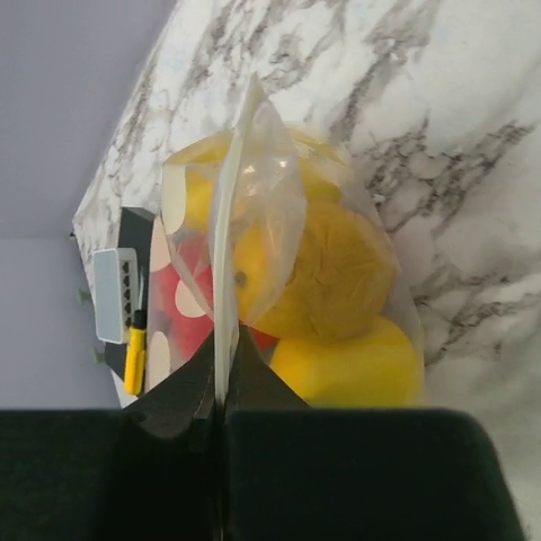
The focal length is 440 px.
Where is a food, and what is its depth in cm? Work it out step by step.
Pixel: (337, 287)
Endpoints: (315, 202), (315, 338)
Size in pixels = 338 - 202 = 136 px
Actual size ≈ 5.9 cm
Distance from the camera = focal length × actual size / size in pixels = 440 × 5.9 / 136 = 19.1 cm
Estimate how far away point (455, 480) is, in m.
0.030
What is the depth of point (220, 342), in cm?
11.2
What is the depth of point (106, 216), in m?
0.597
